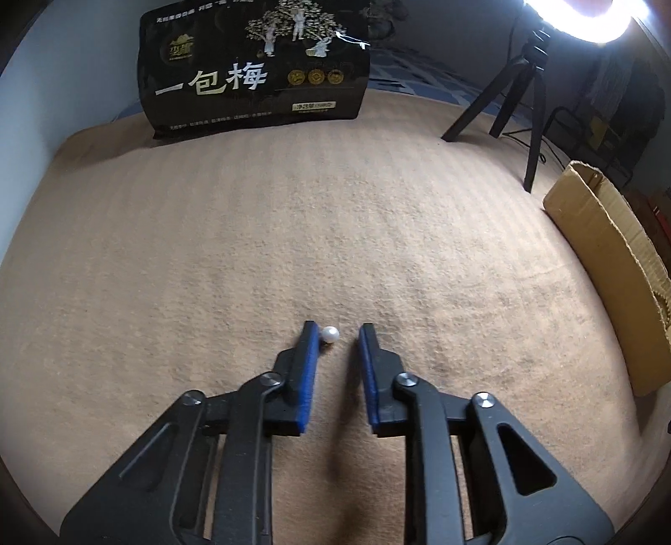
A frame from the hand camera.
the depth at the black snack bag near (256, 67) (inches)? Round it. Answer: 7 in
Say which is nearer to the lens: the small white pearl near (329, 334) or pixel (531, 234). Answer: The small white pearl near (329, 334)
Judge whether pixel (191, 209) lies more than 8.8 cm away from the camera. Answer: Yep
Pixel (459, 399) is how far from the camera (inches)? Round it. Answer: 3 in
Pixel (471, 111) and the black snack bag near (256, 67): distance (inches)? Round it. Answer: 10 in
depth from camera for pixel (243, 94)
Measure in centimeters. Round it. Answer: 20 cm
